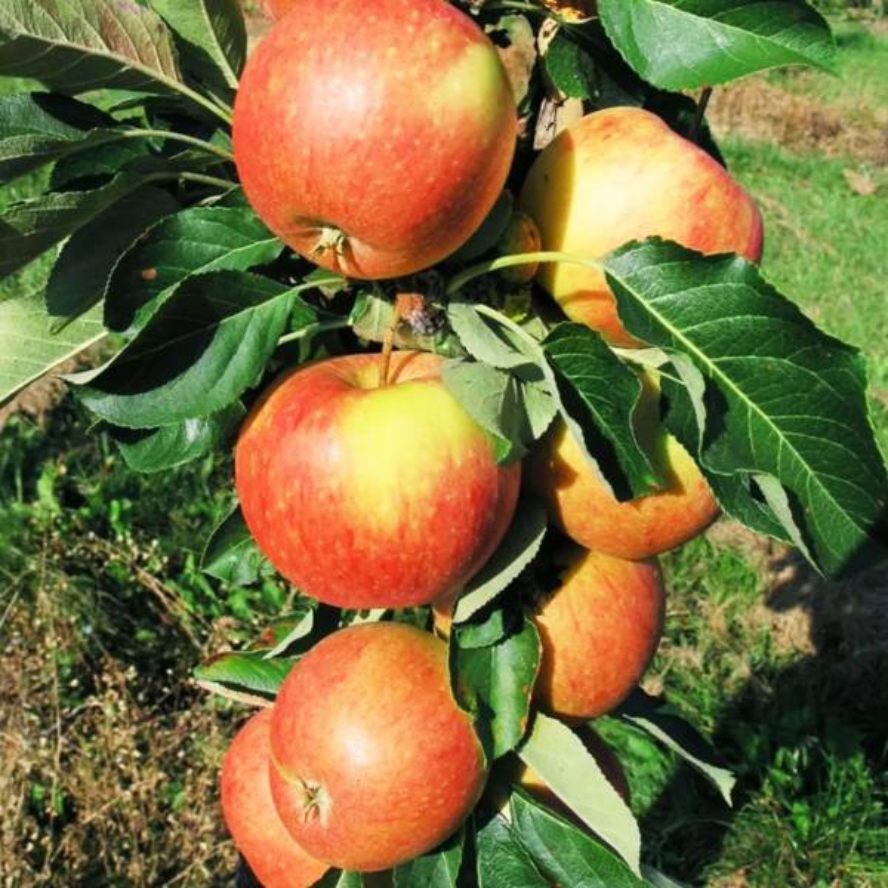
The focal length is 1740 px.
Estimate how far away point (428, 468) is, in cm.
47.1
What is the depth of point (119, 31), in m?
0.474
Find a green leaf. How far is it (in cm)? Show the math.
Pixel: (194, 351)
Endpoints: (101, 416), (286, 287)
Apparent size = sqrt((286 - 101)^2 + (416 - 287)^2) = 226 px
Real size ≈ 6.1 cm
Distance = focal length * real size / apparent size = 1740 * 6.1 / 226 = 47.0 cm
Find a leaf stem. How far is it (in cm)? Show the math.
Pixel: (512, 262)
Endpoints: (450, 278), (600, 262)
Apparent size = sqrt((600 - 450)^2 + (278 - 262)^2) = 151 px
Real size ≈ 4.2 cm
Distance = focal length * real size / apparent size = 1740 * 4.2 / 151 = 48.4 cm
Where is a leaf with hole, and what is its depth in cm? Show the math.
Pixel: (498, 685)
Endpoints: (492, 757), (523, 619)
Apparent size = sqrt((523 - 492)^2 + (757 - 619)^2) = 141 px
Real size ≈ 4.3 cm
Distance = focal length * real size / apparent size = 1740 * 4.3 / 141 = 53.1 cm
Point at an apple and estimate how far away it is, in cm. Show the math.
Pixel: (372, 481)
Endpoints: (244, 425), (499, 540)
Apparent size = sqrt((499 - 244)^2 + (540 - 425)^2) = 280 px
Real size ≈ 7.7 cm
Distance = focal length * real size / apparent size = 1740 * 7.7 / 280 = 47.9 cm
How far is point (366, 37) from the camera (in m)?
0.439
